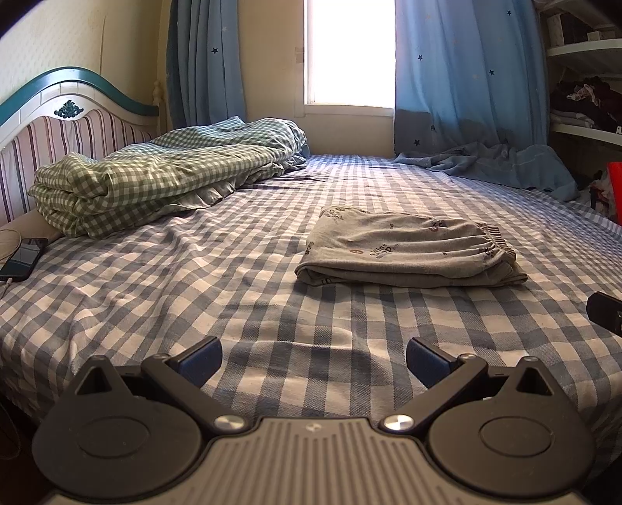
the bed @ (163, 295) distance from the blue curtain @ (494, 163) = 147.1cm
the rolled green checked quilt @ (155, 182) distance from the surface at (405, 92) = 134.3cm
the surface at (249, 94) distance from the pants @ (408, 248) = 145.9cm
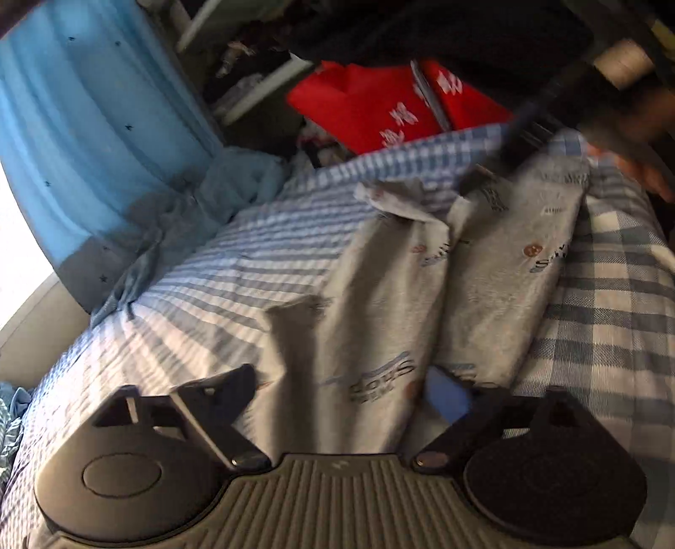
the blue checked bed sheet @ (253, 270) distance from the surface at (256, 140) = 112.9cm
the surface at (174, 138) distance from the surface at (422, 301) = 139.2cm
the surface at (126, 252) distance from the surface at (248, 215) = 68.1cm
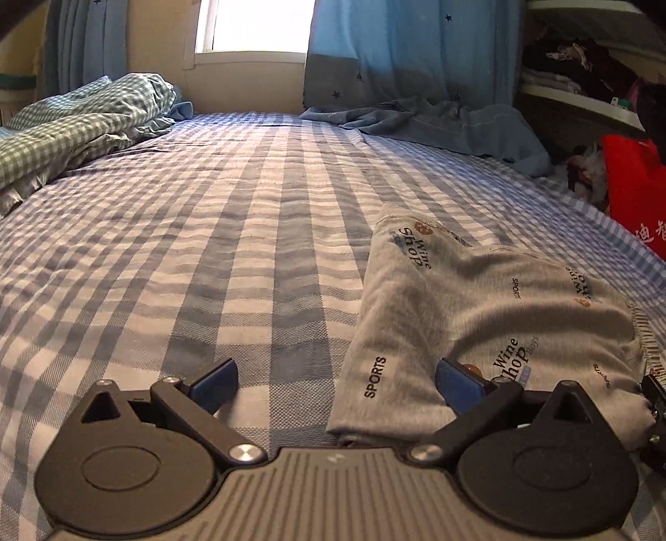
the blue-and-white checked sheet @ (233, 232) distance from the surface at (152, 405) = 20.8cm
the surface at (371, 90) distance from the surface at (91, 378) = 135.7cm
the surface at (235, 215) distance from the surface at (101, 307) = 16.5cm
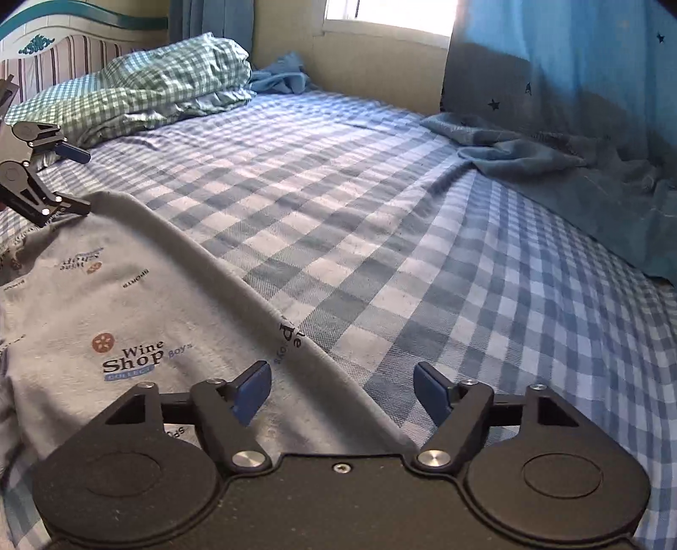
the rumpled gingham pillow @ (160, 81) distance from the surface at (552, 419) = 80.2cm
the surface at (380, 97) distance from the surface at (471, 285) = 87.7cm
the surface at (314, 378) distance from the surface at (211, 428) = 8.9cm
